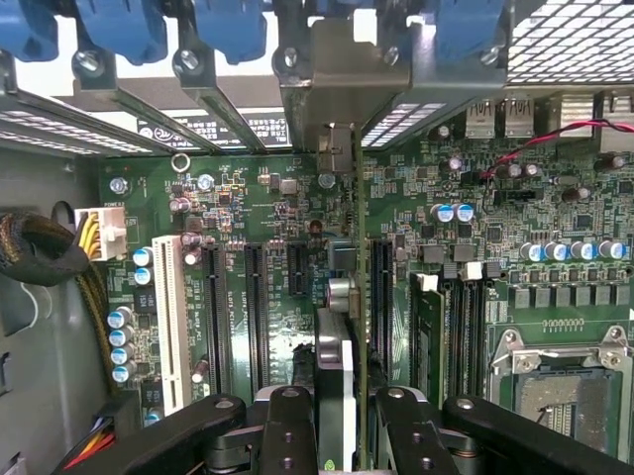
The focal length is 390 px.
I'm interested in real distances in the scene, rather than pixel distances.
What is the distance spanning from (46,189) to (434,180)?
17.2 centimetres

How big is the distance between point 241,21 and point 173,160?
130mm

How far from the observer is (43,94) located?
84mm

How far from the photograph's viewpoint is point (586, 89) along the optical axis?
0.508 ft

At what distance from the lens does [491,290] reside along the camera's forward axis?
0.646ft

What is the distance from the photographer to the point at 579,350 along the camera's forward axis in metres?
0.197

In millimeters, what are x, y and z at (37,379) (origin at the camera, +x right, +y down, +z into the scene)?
(-110, 54, 152)

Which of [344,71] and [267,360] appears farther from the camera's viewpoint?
[267,360]

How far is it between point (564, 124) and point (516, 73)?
4.1 cm

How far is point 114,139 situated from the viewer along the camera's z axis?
0.140m

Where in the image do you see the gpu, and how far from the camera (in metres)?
[337,365], 0.120 metres

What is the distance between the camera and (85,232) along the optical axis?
15.9 cm

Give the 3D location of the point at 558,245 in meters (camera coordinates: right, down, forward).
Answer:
(0.117, 0.002, 0.187)

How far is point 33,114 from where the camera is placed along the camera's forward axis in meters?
0.097

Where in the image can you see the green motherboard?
(248, 198)

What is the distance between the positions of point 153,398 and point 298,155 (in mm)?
141

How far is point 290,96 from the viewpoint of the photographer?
9.0 cm

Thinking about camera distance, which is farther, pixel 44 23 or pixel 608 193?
pixel 608 193

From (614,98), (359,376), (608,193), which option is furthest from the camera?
(608,193)

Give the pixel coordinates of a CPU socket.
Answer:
(570,390)
